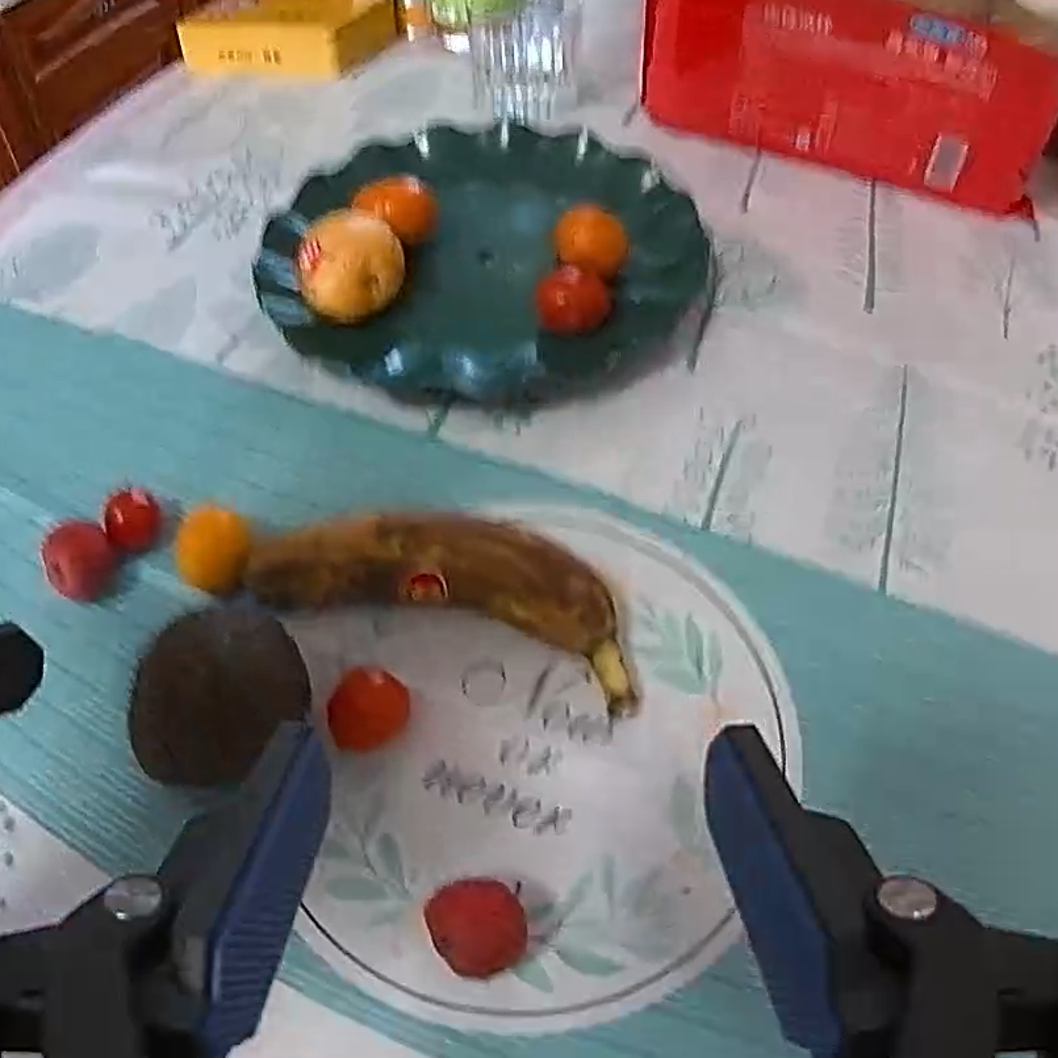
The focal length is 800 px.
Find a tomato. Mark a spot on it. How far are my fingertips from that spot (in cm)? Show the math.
Where the fingertips would meet: at (523, 751), depth ≈ 12.9 cm
Tomato: at (371, 707), depth ≈ 26.8 cm
Ahead = object depth − fingertip depth = 26.8 − 12.9 = 13.9 cm
Right of the fingertips ≈ -5.1 cm
Down from the fingertips ≈ 2.4 cm
Distance = √(ahead² + right² + down²) = √(13.9² + (-5.1)² + 2.4²) = 15.0 cm
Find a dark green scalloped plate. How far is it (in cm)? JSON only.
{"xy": [459, 327], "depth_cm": 39.1}
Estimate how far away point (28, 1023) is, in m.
0.060
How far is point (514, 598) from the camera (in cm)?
28.6
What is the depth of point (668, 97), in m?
0.494
